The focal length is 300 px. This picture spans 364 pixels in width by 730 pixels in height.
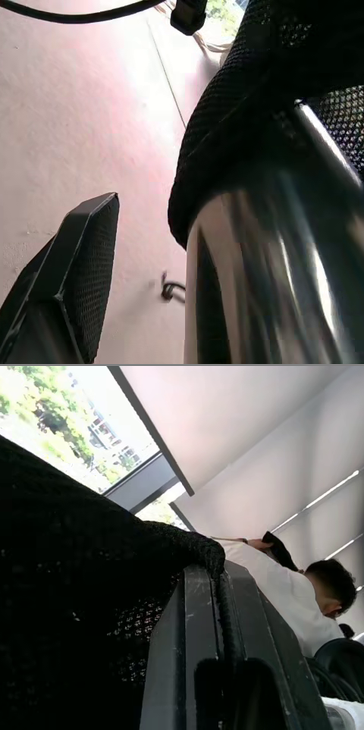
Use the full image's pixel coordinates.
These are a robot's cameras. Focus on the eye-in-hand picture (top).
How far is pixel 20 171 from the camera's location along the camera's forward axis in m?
0.182

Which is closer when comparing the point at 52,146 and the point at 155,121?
the point at 52,146

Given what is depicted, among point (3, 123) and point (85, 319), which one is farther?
point (3, 123)

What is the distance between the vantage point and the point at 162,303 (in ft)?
0.652

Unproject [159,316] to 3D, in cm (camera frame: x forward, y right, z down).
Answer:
(19.1, -1.4, 8.6)

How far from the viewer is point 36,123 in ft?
0.692

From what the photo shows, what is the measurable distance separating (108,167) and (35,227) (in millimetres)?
82

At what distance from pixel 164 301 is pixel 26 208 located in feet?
0.345

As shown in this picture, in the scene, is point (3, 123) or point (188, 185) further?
point (3, 123)

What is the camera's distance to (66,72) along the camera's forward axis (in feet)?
0.856

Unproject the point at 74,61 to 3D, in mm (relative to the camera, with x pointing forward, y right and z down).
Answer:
(276, -100, -112)

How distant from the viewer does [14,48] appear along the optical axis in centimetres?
23.5

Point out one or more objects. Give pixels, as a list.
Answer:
- metal cup [271, 273]

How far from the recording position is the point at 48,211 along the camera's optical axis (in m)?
0.181

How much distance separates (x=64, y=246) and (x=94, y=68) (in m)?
0.262

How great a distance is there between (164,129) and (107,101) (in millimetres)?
68

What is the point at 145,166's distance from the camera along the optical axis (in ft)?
0.876

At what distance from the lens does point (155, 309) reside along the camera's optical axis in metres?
0.192
